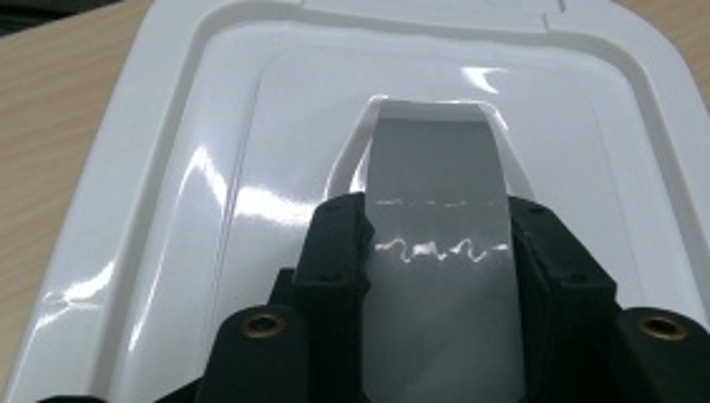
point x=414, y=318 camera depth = 9 cm.
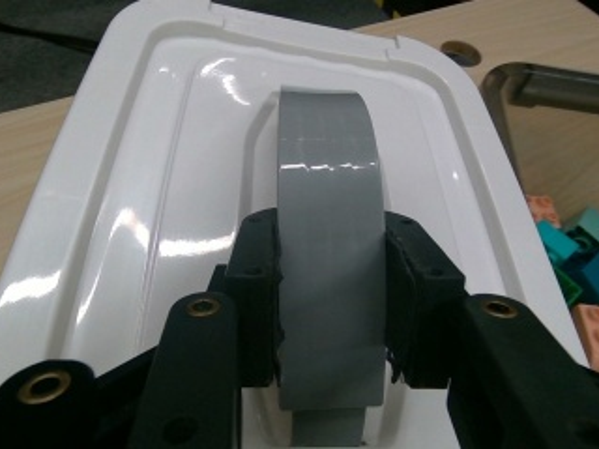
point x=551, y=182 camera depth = 33 cm.
